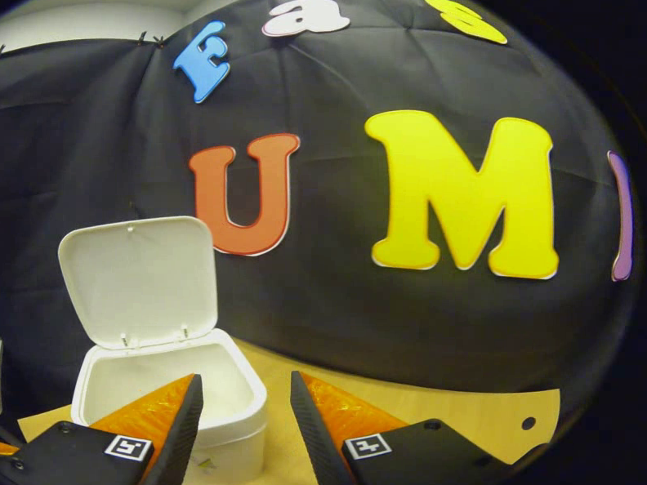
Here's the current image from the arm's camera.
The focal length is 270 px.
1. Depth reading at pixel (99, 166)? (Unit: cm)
63.7 cm
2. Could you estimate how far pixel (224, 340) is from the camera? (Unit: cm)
33.0 cm
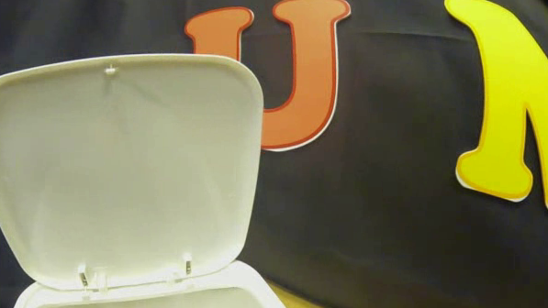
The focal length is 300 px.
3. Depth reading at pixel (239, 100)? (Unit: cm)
20.5 cm
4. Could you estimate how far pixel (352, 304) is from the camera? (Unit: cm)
47.2 cm
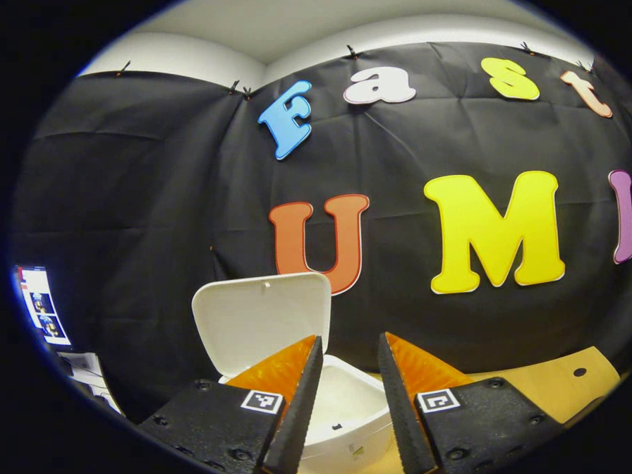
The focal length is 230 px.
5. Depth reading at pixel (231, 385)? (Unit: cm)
7.5 cm
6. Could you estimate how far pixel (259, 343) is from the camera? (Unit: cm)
26.5 cm
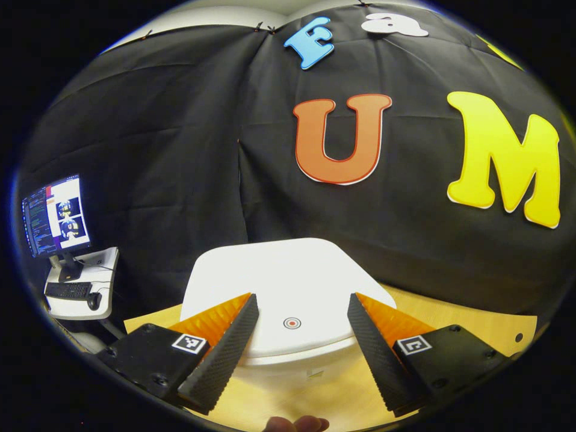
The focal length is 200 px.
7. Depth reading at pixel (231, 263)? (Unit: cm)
22.5 cm
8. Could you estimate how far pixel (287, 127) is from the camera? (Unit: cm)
56.3 cm
